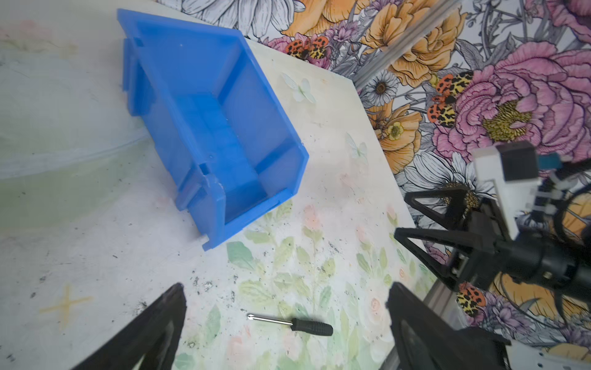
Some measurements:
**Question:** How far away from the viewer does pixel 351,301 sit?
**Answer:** Roughly 397 mm from the viewpoint.

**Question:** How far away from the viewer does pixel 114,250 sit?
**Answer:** Roughly 221 mm from the viewpoint.

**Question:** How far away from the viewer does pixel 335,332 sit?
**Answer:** Roughly 349 mm from the viewpoint.

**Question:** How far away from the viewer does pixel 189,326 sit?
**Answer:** Roughly 236 mm from the viewpoint.

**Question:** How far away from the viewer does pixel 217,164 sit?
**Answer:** Roughly 329 mm from the viewpoint.

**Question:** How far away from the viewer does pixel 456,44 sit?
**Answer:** Roughly 622 mm from the viewpoint.

